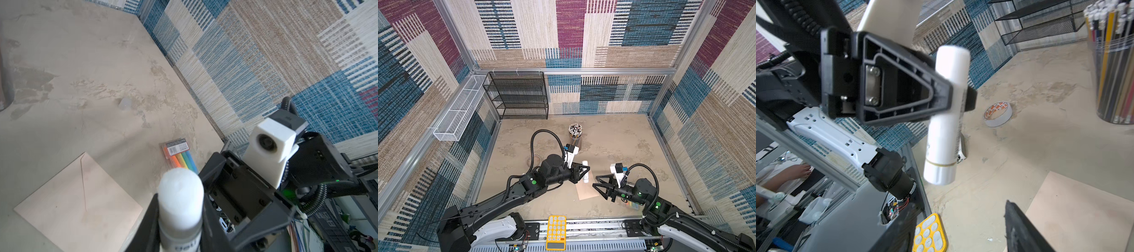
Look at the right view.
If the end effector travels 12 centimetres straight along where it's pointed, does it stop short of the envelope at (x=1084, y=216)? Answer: No.
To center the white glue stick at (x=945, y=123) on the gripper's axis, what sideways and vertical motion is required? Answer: Adjust 1 centimetre to the left and 4 centimetres up.
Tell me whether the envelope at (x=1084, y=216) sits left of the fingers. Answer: No.
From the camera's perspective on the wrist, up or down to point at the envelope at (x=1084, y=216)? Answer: Down, as the camera sees it.
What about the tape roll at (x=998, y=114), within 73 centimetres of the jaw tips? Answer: Yes.
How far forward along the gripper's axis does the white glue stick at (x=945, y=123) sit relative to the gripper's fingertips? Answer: Roughly 3 centimetres.
